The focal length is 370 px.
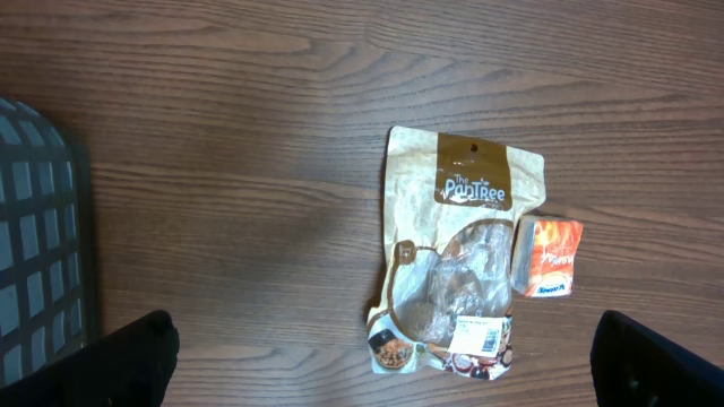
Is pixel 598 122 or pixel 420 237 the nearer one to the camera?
pixel 420 237

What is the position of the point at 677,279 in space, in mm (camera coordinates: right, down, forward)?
(337, 81, 391)

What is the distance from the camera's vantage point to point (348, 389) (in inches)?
14.32

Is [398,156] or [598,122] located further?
[598,122]

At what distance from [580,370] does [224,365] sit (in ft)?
1.213

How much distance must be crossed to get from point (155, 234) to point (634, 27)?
484 mm

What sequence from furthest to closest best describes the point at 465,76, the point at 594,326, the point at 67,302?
the point at 594,326 → the point at 465,76 → the point at 67,302

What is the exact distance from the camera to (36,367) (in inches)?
8.99

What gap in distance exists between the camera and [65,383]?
2.46 inches

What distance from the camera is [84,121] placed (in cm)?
30.3

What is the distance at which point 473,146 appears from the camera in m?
0.331

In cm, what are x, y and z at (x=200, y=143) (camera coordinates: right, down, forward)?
(-14.1, -5.3, 31.6)

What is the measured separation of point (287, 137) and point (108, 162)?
0.153 m

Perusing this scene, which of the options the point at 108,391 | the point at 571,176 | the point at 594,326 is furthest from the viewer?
the point at 594,326

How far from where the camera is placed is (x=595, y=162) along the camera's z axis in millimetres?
361

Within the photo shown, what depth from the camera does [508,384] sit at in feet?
1.259

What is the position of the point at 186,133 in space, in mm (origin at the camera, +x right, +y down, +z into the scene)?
(-153, -61, 314)

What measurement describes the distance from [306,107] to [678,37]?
36.6cm

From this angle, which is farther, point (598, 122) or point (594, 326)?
point (594, 326)

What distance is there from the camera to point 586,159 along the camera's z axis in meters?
0.359

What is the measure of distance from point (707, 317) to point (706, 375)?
47.2 cm

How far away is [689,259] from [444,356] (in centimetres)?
29.1

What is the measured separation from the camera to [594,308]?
0.383 meters
